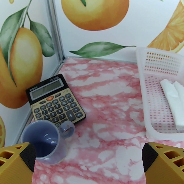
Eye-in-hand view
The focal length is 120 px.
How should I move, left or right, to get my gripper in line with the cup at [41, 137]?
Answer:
Left.
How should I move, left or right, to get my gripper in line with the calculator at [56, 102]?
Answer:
Left.
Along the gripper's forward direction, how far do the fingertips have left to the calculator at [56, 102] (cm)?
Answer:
25.6 centimetres.
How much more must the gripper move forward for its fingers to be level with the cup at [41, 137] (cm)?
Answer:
13.7 centimetres.
